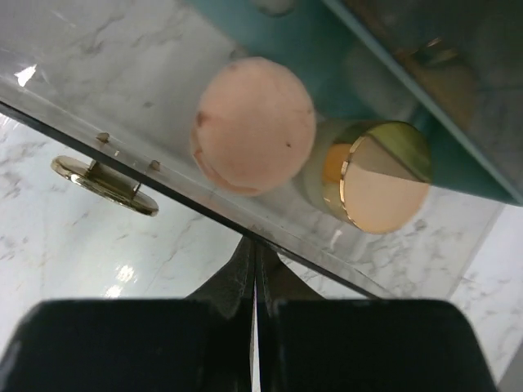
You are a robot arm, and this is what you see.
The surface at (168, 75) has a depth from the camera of 16 centimetres.
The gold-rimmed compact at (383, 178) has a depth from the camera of 15 centimetres.
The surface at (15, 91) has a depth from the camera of 14 centimetres.
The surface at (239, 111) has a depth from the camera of 13 centimetres.
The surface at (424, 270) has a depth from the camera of 26 centimetres.
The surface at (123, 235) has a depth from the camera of 17 centimetres.
